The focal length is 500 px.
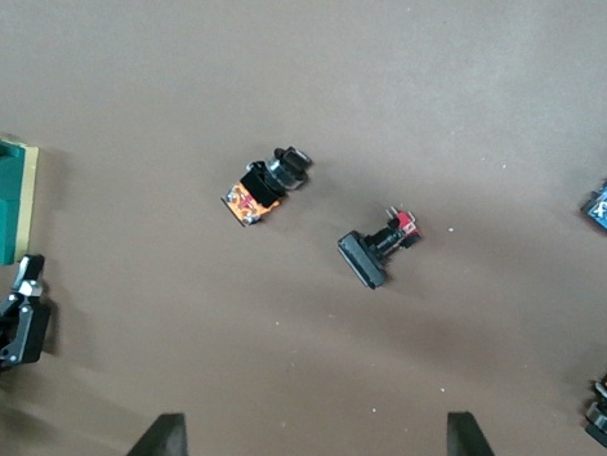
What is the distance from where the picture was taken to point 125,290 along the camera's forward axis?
514 millimetres

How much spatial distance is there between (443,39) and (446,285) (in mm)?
200

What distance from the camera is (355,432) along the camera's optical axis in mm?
463

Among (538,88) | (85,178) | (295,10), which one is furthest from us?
(85,178)

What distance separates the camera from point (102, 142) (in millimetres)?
496

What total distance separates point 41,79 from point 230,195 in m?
0.230

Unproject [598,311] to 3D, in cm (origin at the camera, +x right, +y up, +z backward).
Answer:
(24.0, -6.7, -38.2)

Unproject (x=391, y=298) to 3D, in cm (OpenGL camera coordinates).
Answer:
(7.8, -6.2, -43.3)

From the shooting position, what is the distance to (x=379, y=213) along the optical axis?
42.5 cm

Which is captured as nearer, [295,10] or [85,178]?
[295,10]

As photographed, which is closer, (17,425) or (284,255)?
(284,255)

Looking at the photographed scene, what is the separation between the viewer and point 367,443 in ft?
1.510

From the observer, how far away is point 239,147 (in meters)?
0.455

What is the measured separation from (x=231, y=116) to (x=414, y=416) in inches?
12.51

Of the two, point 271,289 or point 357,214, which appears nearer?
point 357,214

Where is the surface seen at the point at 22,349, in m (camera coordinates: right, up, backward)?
(-0.279, -0.122, -0.514)

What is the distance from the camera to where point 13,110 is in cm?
52.1

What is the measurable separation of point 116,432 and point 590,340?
485 millimetres

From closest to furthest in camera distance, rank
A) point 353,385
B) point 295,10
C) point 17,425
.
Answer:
point 295,10, point 353,385, point 17,425

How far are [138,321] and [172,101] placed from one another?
0.723ft

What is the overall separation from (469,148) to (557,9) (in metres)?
0.119

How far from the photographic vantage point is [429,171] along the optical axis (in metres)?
0.408

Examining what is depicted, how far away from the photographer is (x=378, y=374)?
44.7 cm
